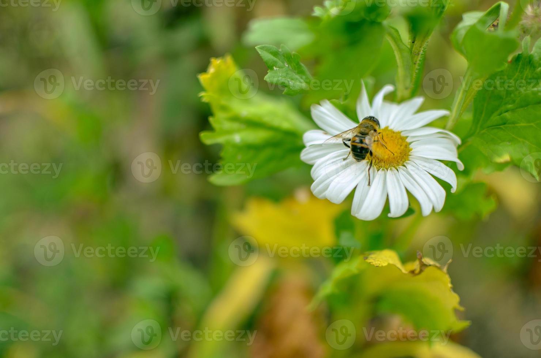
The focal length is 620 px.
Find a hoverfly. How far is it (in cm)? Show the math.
Position in the image: (362, 140)
Endpoints: (353, 158), (374, 117)
Apparent size = √((374 − 353)² + (158 − 117)²) = 46 px
Actual size ≈ 1.3 cm
Depth = focal length × actual size ÷ apparent size = 620 × 1.3 ÷ 46 = 17.5 cm
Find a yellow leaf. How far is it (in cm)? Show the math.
Position in the image: (289, 221)
Endpoints: (233, 220), (333, 223)
Apparent size = √((333 − 233)² + (223 − 220)²) = 100 px
Actual size ≈ 4.0 cm
Depth = focal length × actual size ÷ apparent size = 620 × 4.0 ÷ 100 = 24.8 cm
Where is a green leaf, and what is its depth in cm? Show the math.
Position in the image: (400, 290)
Endpoints: (335, 269), (468, 322)
Apparent size = √((468 − 335)² + (322 − 269)²) = 143 px
Actual size ≈ 4.5 cm
Depth = focal length × actual size ÷ apparent size = 620 × 4.5 ÷ 143 = 19.5 cm
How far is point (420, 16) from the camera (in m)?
0.161
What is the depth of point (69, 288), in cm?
32.7
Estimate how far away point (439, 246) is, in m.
0.299
